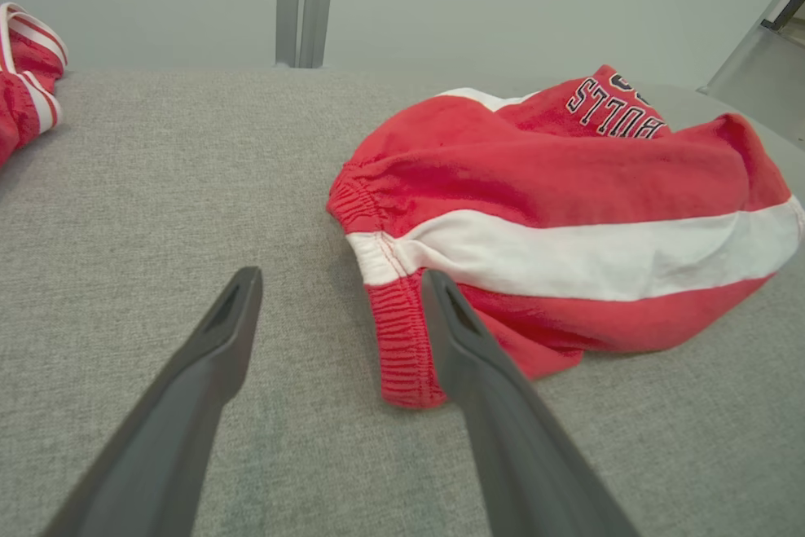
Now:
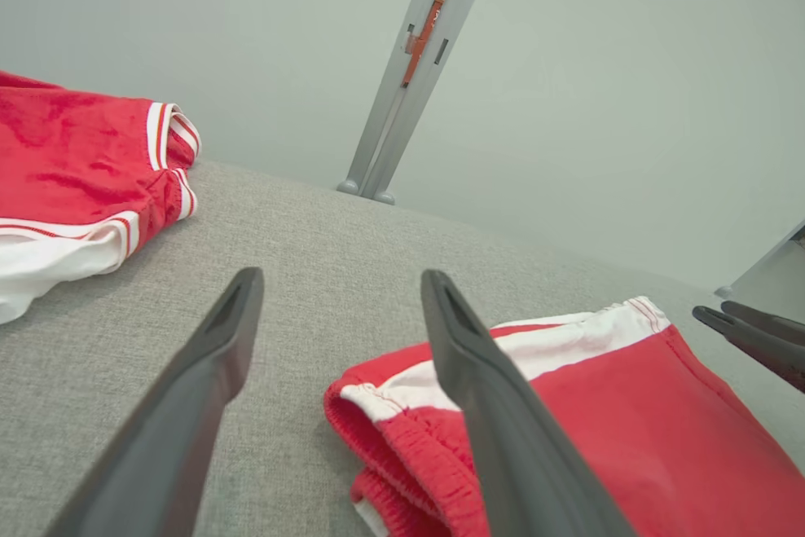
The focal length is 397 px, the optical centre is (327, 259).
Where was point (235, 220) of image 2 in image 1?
[118, 117]
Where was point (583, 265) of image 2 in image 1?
[537, 83]
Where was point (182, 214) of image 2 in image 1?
[45, 123]
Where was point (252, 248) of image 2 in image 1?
[139, 141]
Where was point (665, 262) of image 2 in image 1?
[635, 74]
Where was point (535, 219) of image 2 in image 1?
[490, 58]
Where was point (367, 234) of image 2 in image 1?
[280, 99]
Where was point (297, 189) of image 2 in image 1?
[196, 72]
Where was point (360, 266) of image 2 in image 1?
[273, 133]
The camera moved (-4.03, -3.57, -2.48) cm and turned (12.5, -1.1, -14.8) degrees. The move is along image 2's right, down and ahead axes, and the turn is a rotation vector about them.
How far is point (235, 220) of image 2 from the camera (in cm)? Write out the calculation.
Match in image 1: (118, 117)
Lens distortion: small
Corrected for the turn = (118, 117) rotated by (-12.5, 1.1, 14.8) degrees = (170, 166)
Shift in x = 170 - 235 = -65 px
Pixels from centre = 170 - 327 = -157 px
Depth = (focal length * move right - pixels from centre * move ahead) / shift = (397 * (-4.03) - (-157) * (-2.48)) / (-65) = (-1599.91 - 389.36) / (-65) = -1989.27 / (-65) = 30.6 cm
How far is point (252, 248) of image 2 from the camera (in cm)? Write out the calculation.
Match in image 1: (139, 141)
Lens distortion: small
Corrected for the turn = (139, 141) rotated by (-12.5, 1.1, 14.8) degrees = (181, 191)
Shift in x = 181 - 252 = -71 px
Pixels from centre = 181 - 327 = -146 px
Depth = (focal length * move right - pixels from centre * move ahead) / shift = (397 * (-4.03) - (-146) * (-2.48)) / (-71) = (-1599.91 - 362.08) / (-71) = -1961.99 / (-71) = 27.6 cm
